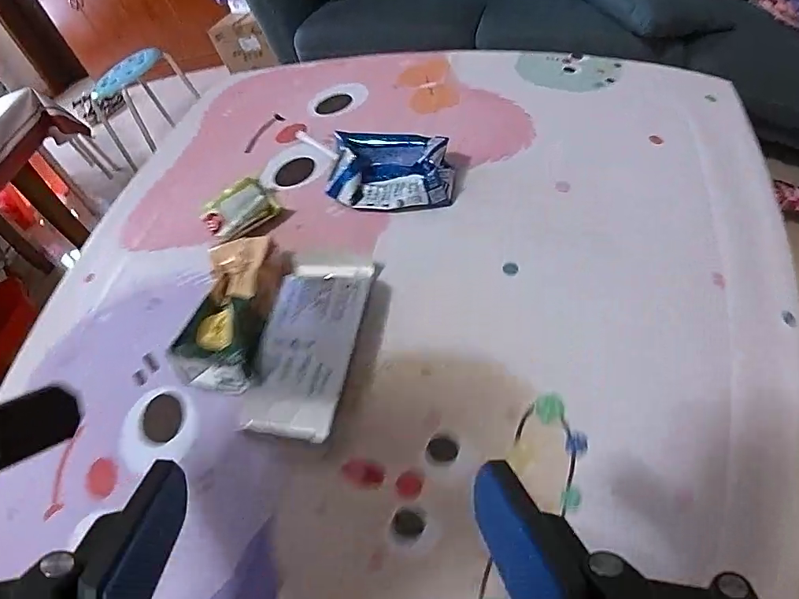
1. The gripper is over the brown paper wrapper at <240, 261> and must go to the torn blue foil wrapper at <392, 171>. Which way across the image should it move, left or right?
right
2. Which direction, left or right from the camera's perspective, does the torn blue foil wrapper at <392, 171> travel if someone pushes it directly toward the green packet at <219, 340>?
left
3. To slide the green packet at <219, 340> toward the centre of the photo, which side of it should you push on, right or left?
left
